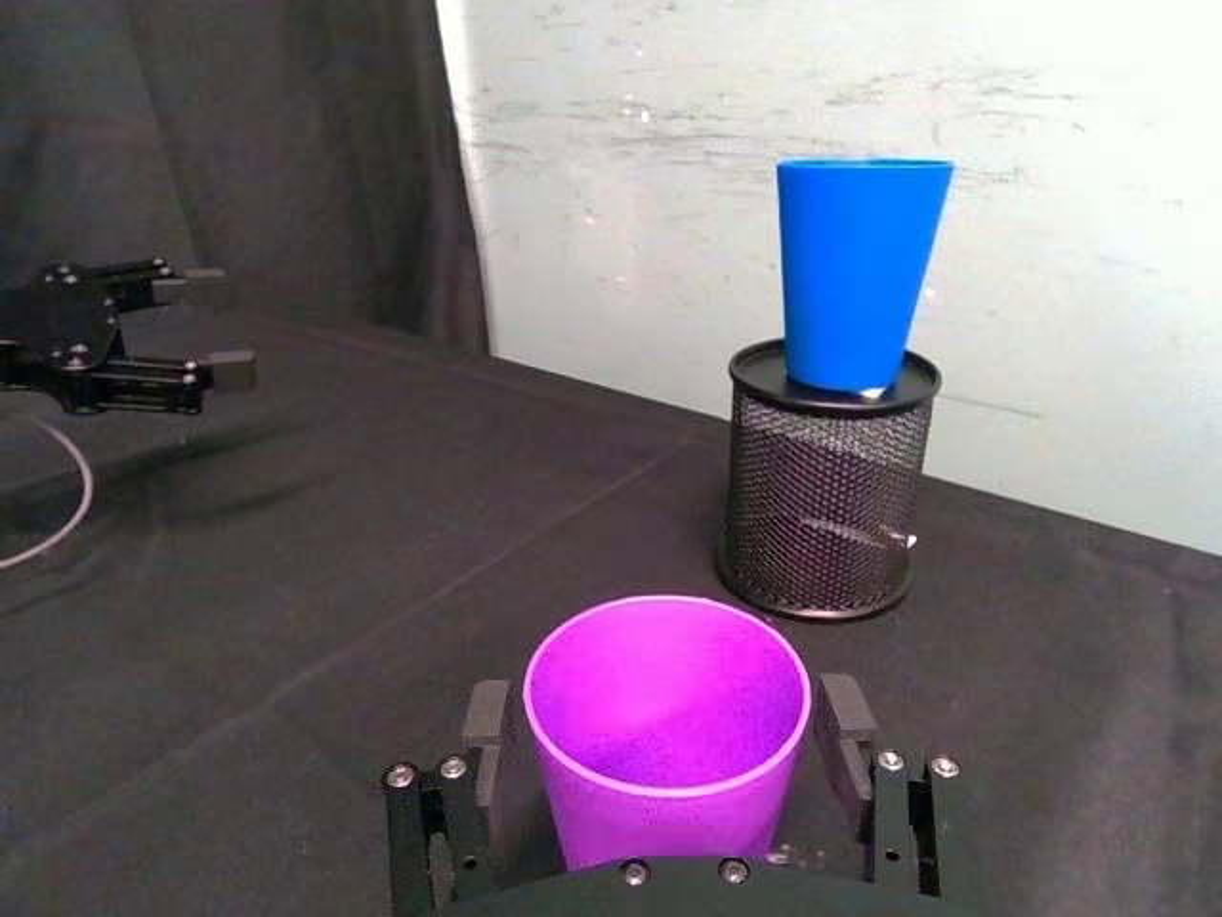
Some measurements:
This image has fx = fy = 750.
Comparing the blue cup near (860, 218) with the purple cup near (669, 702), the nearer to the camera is the purple cup.
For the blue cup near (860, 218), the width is 49mm.
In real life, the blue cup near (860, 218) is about 84mm long.
